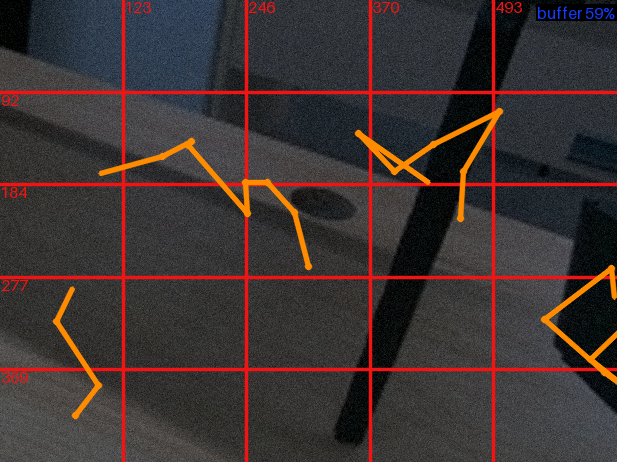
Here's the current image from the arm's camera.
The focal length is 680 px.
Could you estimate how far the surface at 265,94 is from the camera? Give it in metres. 2.128 m.
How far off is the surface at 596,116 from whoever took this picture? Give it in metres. 1.696 m.
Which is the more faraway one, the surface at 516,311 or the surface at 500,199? The surface at 500,199.
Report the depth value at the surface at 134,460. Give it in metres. 0.326 m.
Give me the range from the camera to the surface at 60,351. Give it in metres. 0.371 m.
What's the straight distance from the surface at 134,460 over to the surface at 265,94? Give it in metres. 1.884 m.
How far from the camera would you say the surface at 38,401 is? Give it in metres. 0.338 m.
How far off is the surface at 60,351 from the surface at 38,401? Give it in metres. 0.039 m.
